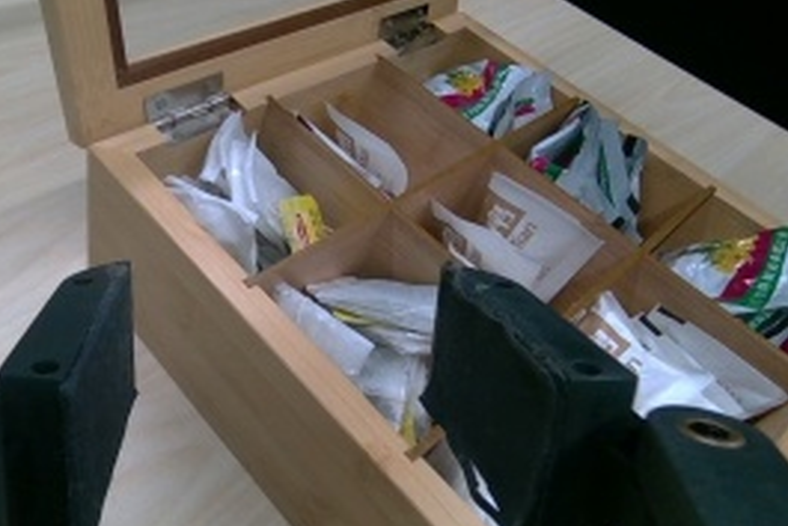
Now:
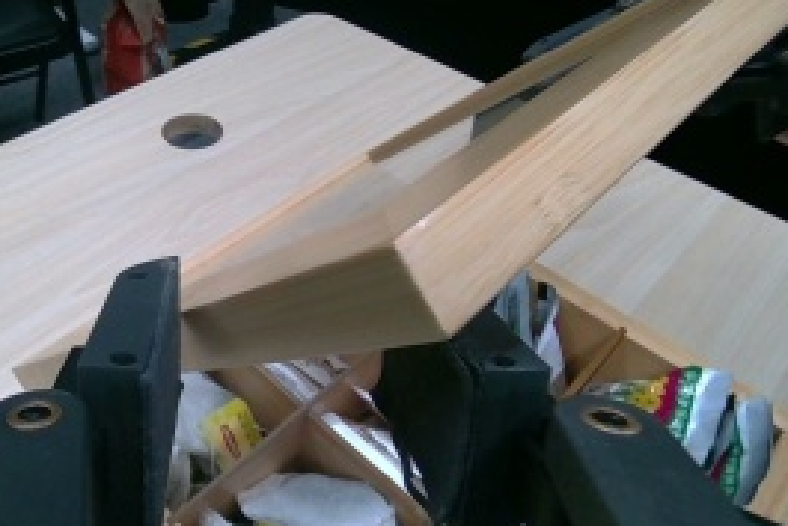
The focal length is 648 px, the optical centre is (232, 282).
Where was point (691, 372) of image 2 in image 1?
[783, 232]
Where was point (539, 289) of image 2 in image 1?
[626, 142]
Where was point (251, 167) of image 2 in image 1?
hidden
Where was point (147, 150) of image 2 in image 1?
out of view
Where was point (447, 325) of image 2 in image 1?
moved
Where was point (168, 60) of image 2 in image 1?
out of view
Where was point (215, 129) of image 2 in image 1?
out of view
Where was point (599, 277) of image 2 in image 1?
hidden
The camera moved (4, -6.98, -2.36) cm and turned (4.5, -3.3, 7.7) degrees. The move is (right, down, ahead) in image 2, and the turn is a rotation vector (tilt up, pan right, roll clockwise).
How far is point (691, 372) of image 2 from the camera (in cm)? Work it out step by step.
Same point in image 1: (783, 232)
Lens distortion: small
Corrected for the turn = (783, 232) rotated by (-4.5, 3.3, -7.7) degrees = (837, 202)
Parallax in y = 202 − 372 = -170 px
Pixels from centre = 202 − 282 = -80 px
Depth = (focal length × move down − pixels from centre × move ahead) ÷ parallax = (648 × (-6.98) − (-80) × (-2.36)) ÷ (-170) = (-4523.04 − 188.8) ÷ (-170) = -4711.84 ÷ (-170) = 27.7 cm
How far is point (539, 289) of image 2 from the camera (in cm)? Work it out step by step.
Same point in image 1: (626, 142)
Lens distortion: small
Corrected for the turn = (626, 142) rotated by (-4.5, 3.3, -7.7) degrees = (652, 136)
Parallax in y = 136 − 289 = -153 px
Pixels from centre = 136 − 282 = -146 px
Depth = (focal length × move down − pixels from centre × move ahead) ÷ parallax = (648 × (-6.98) − (-146) × (-2.36)) ÷ (-153) = (-4523.04 − 344.56) ÷ (-153) = -4867.6 ÷ (-153) = 31.8 cm
